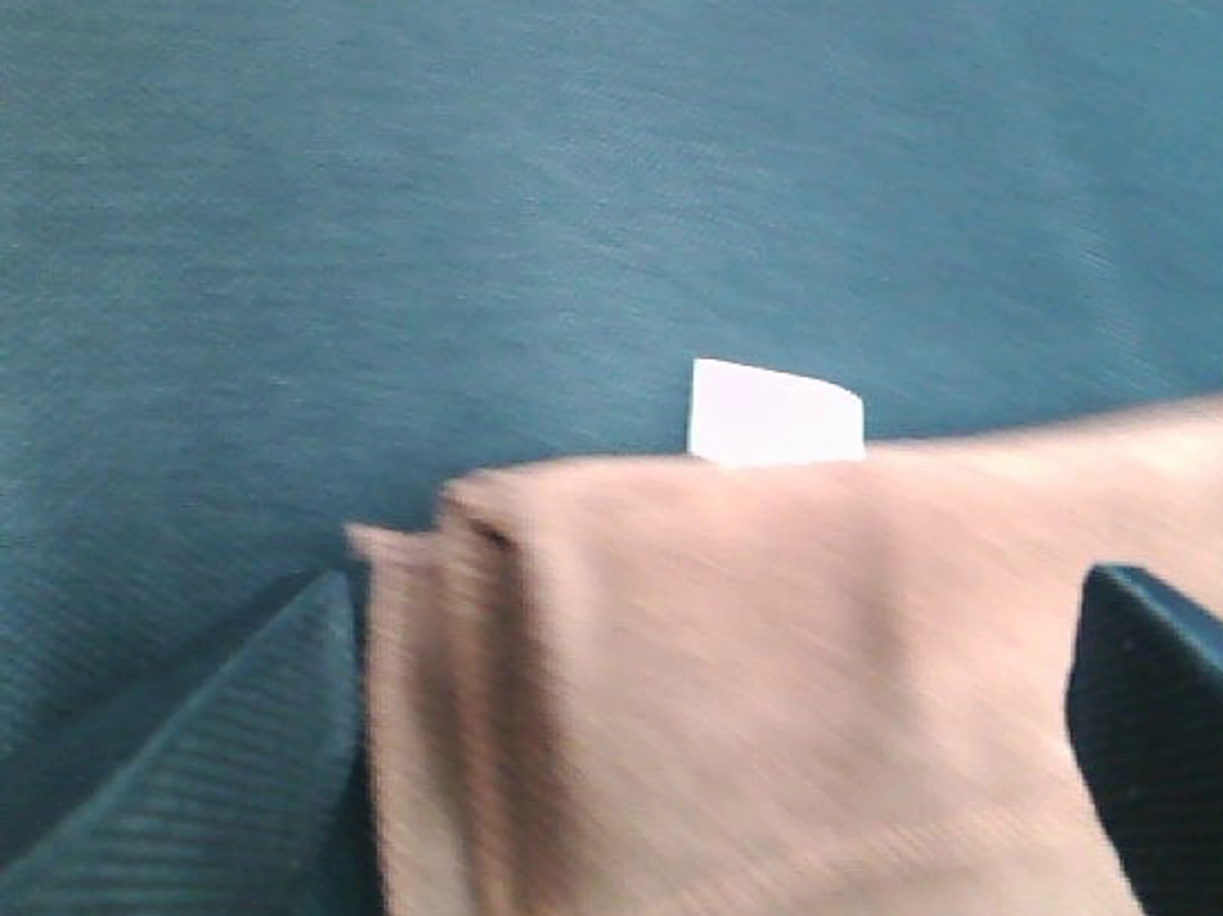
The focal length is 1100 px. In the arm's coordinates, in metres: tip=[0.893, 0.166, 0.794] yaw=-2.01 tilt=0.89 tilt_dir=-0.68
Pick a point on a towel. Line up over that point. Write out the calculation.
Towel: at (690, 699)
Where the gripper would land: (610, 722)
Offset right in the picture ≈ 0.013 m
Offset up in the picture ≈ 0.004 m
Picture right, in the arm's axes = (cos(yaw), sin(yaw)) = (cos(-2.01), sin(-2.01)) = (-0.425, -0.905)
Picture up, in the arm's axes = (-sin(yaw), cos(yaw)) = (0.905, -0.425)
Move = offset right · picture right + offset up · picture up = 0.013 · (-0.425, -0.905) + 0.004 · (0.905, -0.425) = (-0.002, -0.013) m
New position = tip + move = (0.893, 0.166) + (-0.002, -0.013) = (0.891, 0.153) m
Length of the move = √((-0.002)² + (-0.013)²) = 0.013 m
Lined up before moving (within 0.02 m)? 0.013 < 0.02, so yes
